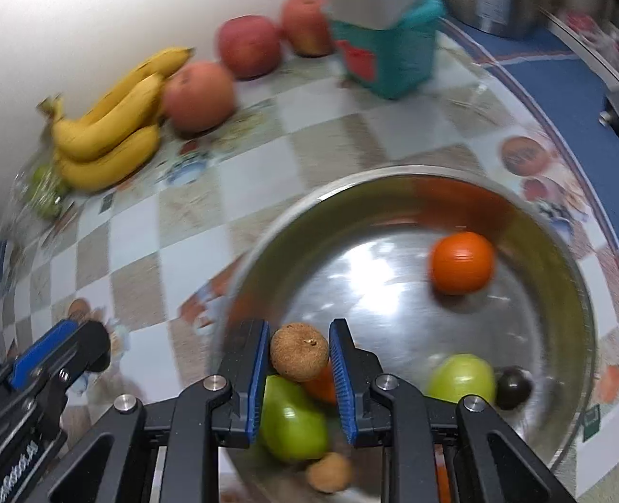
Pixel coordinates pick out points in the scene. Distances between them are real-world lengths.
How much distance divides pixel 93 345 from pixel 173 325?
94 mm

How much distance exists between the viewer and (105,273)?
23.6 centimetres

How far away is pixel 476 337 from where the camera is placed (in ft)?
0.512

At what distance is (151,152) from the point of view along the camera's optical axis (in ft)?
0.868

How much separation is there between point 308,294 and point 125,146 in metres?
0.244

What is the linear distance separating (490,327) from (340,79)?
248mm

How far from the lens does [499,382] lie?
13.4 centimetres

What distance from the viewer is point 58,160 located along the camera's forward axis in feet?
0.828

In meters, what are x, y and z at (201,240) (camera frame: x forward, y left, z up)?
(0.220, 0.085, 0.009)

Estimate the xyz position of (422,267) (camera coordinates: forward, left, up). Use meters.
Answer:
(0.178, -0.072, -0.010)

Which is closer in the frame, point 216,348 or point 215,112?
point 216,348

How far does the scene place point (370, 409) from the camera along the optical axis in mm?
72

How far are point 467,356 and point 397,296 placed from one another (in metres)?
0.060

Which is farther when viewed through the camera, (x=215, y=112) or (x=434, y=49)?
(x=215, y=112)

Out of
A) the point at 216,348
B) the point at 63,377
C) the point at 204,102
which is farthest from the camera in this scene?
the point at 204,102

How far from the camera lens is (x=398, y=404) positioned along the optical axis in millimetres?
69

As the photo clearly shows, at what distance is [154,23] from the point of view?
0.237m

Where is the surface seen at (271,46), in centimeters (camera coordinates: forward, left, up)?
(24.7, 3.6, 21.1)

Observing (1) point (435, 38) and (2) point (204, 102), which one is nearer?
(1) point (435, 38)

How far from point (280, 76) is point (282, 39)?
45 mm

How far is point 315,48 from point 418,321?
27.7 centimetres

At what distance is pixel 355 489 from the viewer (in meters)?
0.139

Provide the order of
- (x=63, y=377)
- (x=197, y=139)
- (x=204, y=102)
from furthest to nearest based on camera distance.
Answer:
(x=197, y=139) → (x=204, y=102) → (x=63, y=377)
